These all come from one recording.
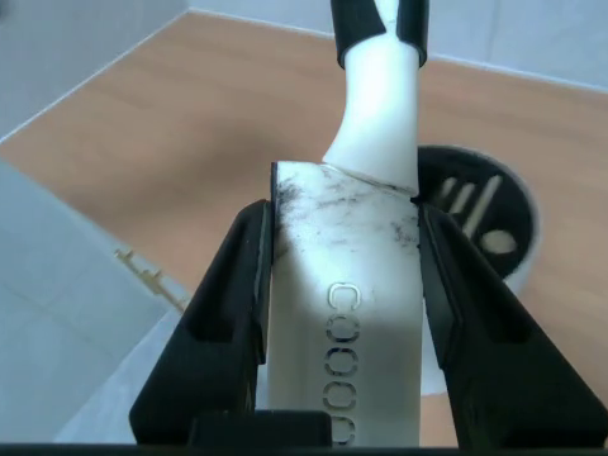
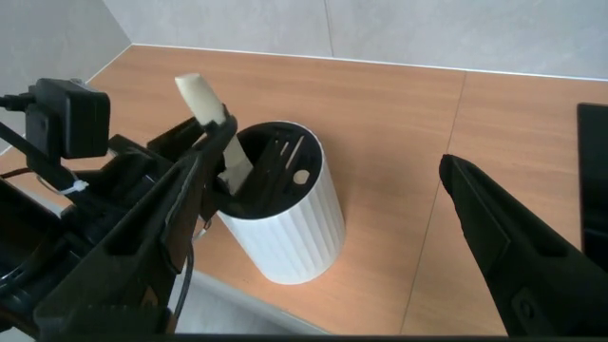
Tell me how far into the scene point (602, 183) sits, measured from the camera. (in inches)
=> Approximately 18.6 in.
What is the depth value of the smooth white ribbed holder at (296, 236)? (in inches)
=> Approximately 15.1 in.
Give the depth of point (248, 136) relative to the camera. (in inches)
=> Approximately 16.7 in.
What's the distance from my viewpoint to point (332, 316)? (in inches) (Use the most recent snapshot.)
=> Approximately 17.4 in.
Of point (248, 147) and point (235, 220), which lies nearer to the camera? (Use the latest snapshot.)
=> Point (235, 220).
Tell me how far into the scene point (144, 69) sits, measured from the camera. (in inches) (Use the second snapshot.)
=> Approximately 39.4 in.
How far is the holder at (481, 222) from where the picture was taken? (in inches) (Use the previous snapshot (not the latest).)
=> Approximately 12.1 in.
